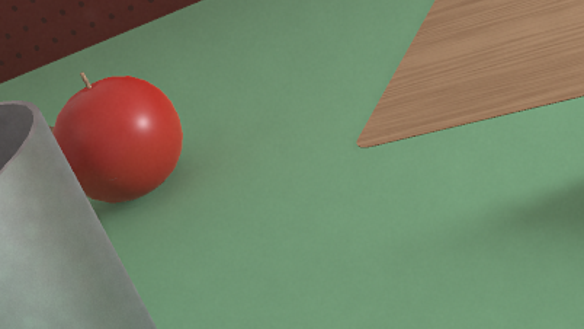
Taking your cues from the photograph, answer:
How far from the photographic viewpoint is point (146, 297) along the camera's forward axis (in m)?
0.51

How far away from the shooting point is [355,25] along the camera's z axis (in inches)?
29.31

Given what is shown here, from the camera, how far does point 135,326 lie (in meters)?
0.43

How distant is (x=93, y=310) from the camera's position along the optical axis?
40.2 cm

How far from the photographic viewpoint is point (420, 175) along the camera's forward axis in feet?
1.63

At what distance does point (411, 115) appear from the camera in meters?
0.56
